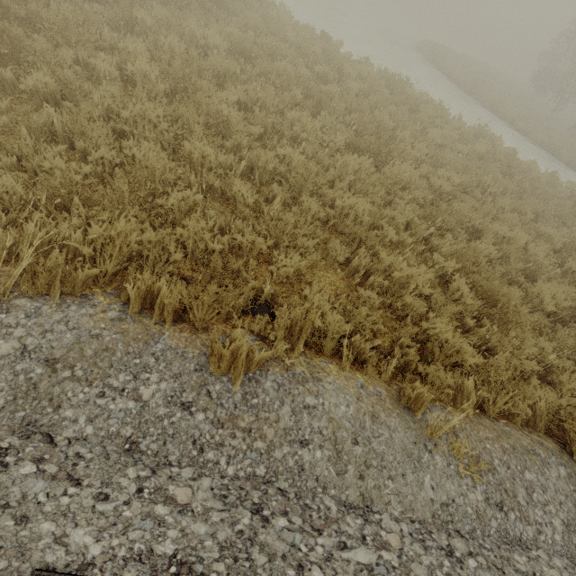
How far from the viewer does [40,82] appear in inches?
159

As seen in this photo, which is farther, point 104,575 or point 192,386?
point 192,386

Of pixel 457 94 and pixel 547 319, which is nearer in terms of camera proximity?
pixel 547 319

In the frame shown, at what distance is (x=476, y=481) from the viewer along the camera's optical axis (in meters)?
2.73

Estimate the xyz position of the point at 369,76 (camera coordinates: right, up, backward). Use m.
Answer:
(3.01, 7.80, -10.65)

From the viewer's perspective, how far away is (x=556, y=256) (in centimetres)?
746

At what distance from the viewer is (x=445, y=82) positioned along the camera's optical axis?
787 inches

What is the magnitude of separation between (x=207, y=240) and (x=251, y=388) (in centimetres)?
179

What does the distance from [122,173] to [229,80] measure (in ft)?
13.8

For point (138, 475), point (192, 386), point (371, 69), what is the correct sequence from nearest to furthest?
point (138, 475) → point (192, 386) → point (371, 69)

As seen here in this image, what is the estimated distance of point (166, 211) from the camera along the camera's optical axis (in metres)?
3.77

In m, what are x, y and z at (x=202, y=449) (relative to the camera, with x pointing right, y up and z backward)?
(-0.62, -1.18, -2.10)

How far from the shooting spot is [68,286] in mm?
2543

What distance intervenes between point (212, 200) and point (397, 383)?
369cm

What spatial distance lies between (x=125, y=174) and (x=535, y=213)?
11157mm

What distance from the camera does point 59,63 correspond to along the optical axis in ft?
14.3

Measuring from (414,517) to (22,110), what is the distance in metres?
6.65

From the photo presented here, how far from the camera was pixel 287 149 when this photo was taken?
5180mm

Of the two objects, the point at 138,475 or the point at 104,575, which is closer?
the point at 104,575

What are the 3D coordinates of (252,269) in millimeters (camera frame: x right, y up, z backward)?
(-490, 254, -3971)

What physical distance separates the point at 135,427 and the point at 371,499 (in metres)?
1.91

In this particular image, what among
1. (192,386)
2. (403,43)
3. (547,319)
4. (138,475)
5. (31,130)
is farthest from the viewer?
(403,43)

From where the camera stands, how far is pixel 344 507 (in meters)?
2.20
